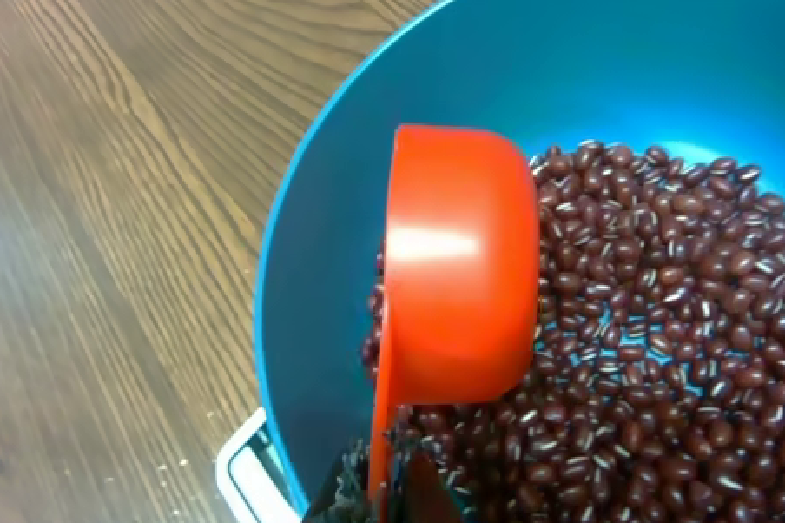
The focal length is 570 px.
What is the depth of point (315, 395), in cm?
13.7
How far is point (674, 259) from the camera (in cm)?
15.9
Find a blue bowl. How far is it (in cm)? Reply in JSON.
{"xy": [777, 65], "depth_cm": 14.4}
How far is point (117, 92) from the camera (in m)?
0.334
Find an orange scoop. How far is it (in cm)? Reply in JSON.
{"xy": [461, 204], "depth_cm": 10.3}
